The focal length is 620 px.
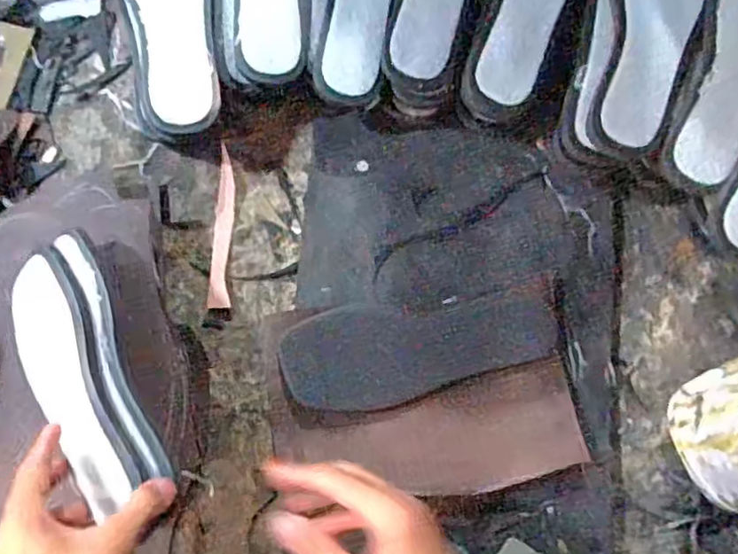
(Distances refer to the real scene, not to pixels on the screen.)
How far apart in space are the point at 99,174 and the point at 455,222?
33.5cm

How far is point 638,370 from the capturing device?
582 millimetres

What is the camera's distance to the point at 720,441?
0.48m

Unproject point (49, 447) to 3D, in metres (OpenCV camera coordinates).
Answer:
(-0.218, 0.116, 0.401)

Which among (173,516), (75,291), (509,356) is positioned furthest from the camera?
(509,356)

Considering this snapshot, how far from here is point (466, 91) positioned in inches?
22.57

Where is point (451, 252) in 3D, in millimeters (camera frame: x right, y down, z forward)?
(75, -23, 585)

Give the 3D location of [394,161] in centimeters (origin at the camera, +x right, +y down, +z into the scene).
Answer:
(2.2, -11.0, 59.3)

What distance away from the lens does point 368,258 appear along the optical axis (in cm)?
58.2

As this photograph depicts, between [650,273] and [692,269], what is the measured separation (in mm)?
37

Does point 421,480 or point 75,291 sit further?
point 421,480

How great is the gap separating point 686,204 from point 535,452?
0.26 m

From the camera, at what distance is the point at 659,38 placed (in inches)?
22.86

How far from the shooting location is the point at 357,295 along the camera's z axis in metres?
0.57

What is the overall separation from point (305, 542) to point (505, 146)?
39.1 cm

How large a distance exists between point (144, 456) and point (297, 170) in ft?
1.01

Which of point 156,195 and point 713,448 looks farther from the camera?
point 156,195

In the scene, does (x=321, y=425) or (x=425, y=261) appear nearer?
(x=321, y=425)

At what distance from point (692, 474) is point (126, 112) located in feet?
2.00

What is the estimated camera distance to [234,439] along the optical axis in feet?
1.74

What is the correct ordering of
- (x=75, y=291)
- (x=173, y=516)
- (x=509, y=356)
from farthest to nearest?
(x=509, y=356)
(x=173, y=516)
(x=75, y=291)

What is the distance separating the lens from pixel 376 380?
55.5 centimetres

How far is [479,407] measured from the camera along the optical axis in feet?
1.82
